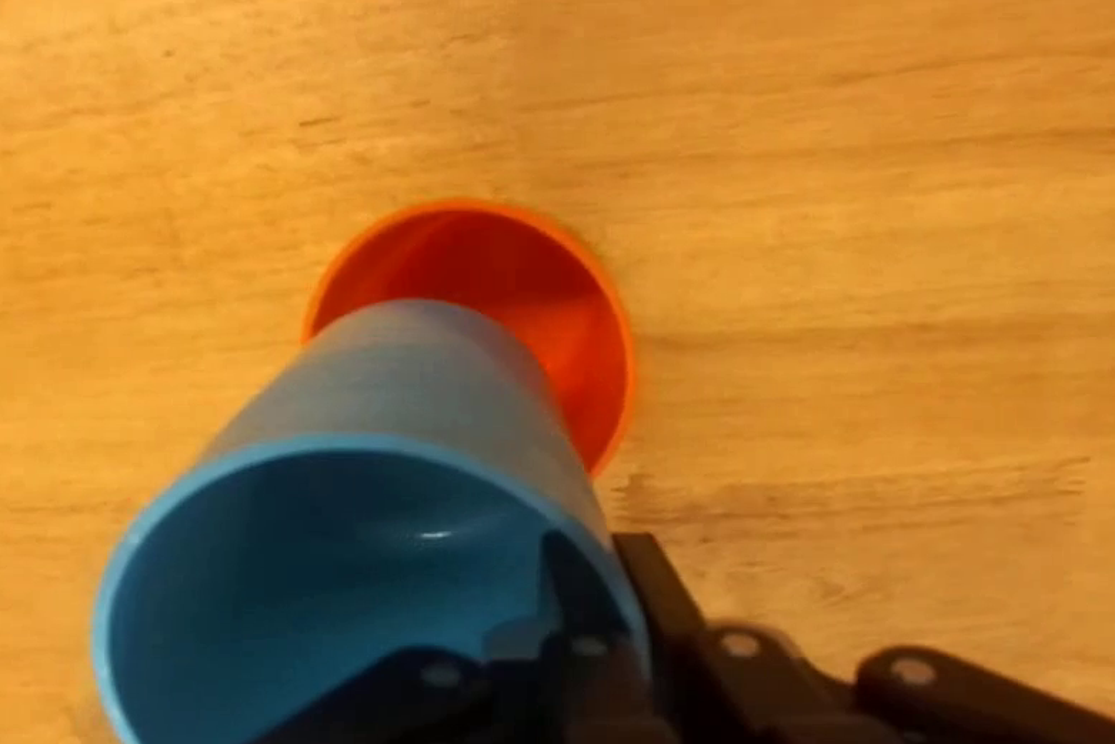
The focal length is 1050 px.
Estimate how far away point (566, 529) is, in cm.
14.0
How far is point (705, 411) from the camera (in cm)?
31.8
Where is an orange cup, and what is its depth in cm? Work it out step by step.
Location: (477, 254)
Endpoints: (348, 243), (632, 376)
Apparent span = sqrt((632 - 348)**2 + (376 - 243)**2) = 314 px
Real span ~ 8.9 cm
Distance from the camera = focal length * real span / apparent span = 1050 * 8.9 / 314 = 29.8 cm
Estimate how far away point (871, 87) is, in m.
0.28
